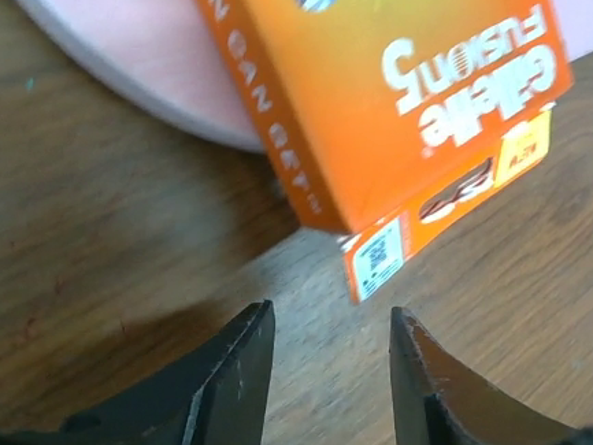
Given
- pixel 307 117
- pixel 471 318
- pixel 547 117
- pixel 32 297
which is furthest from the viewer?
pixel 471 318

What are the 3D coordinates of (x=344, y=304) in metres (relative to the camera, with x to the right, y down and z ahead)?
(0.017, 0.029, 0.189)

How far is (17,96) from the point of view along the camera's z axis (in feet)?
0.454

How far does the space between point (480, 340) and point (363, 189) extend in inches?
5.18

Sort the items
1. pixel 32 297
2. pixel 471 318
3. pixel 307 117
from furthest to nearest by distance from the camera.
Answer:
pixel 471 318 > pixel 32 297 > pixel 307 117

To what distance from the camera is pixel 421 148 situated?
13.5 cm

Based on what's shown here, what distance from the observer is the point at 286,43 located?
11.5 centimetres

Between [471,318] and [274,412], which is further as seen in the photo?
[471,318]

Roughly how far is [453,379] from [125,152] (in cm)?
10.7

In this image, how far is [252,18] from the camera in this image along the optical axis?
11.3cm

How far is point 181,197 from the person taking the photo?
159 mm

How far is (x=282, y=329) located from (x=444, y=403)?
10.3 cm

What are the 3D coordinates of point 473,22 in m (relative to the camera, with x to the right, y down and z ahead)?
(0.048, -0.055, 0.142)

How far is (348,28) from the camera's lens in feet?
0.404

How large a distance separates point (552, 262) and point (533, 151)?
0.316 ft

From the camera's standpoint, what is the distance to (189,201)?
0.527 ft

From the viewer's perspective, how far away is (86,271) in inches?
5.84

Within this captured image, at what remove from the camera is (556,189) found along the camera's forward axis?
247mm

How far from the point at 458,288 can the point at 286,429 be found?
9.0cm

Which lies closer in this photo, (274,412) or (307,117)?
(307,117)

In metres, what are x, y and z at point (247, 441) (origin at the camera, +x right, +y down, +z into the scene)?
(-0.010, 0.046, 0.112)

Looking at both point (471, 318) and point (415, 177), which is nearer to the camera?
point (415, 177)
